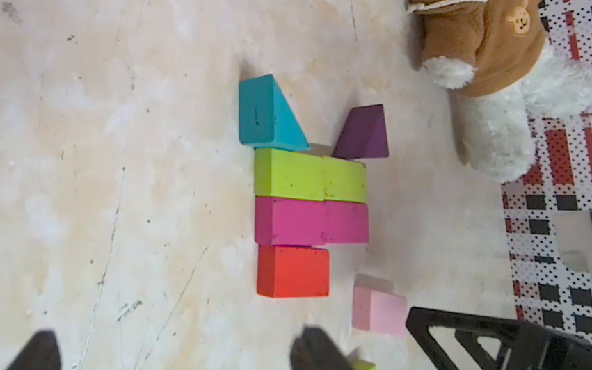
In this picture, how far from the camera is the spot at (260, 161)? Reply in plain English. About 322 millimeters.
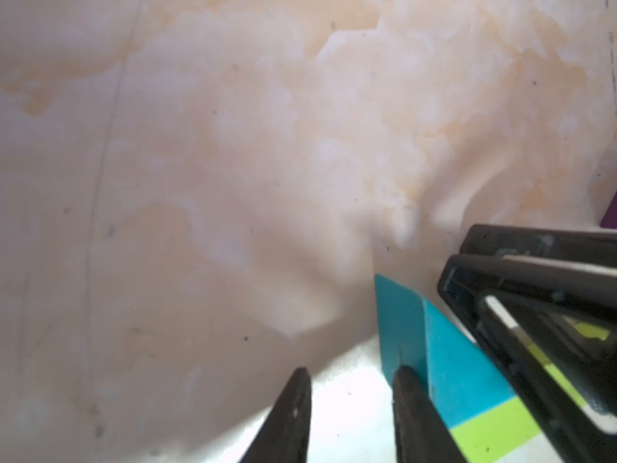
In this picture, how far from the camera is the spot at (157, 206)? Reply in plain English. About 87 millimeters.
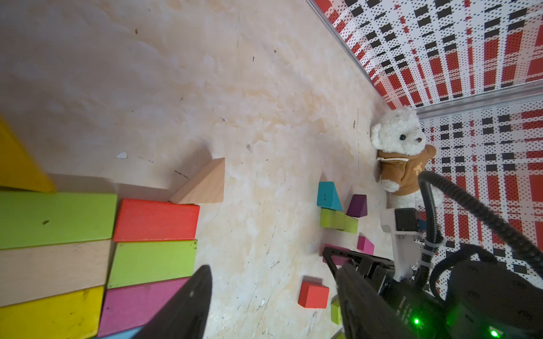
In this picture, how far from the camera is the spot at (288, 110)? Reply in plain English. About 296 millimeters.
